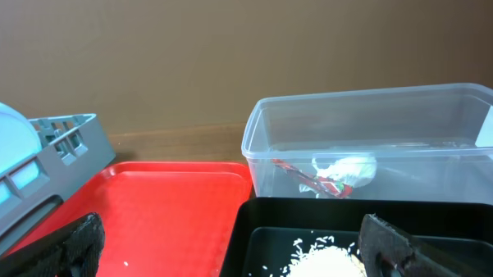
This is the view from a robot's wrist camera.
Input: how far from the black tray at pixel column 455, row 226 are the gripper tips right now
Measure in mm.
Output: Around 304 millimetres, I'd say.
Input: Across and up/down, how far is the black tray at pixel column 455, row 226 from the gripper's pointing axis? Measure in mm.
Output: To center the black tray at pixel column 455, row 226 on the tool axis, the gripper moves 234 millimetres right and 137 millimetres down.
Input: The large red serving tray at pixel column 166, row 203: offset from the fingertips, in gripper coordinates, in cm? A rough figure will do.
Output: The gripper should go 10 centimetres left, 20 centimetres down and 25 centimetres forward.
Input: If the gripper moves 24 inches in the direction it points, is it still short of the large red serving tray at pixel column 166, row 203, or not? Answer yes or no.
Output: no
